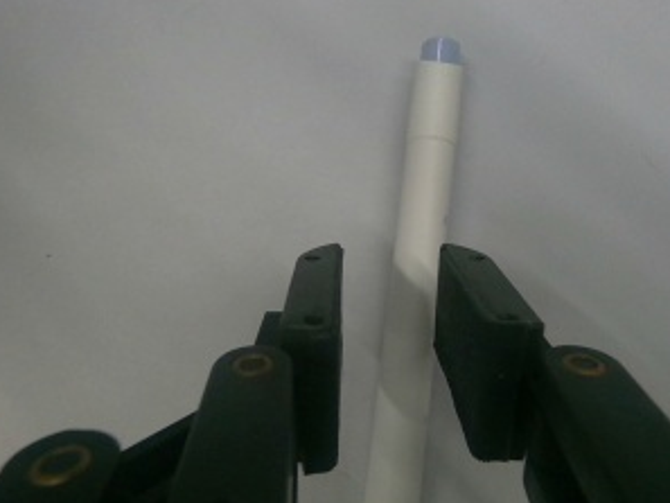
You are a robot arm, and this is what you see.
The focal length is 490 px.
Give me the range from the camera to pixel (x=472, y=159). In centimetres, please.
13.3 centimetres
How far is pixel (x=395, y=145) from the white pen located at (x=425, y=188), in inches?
0.8 inches
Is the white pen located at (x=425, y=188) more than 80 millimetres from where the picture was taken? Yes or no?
Yes
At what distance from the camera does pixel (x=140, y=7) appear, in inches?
6.0 inches
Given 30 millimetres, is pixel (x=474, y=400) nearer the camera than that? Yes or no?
No
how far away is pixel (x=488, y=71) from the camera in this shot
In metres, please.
0.136 metres
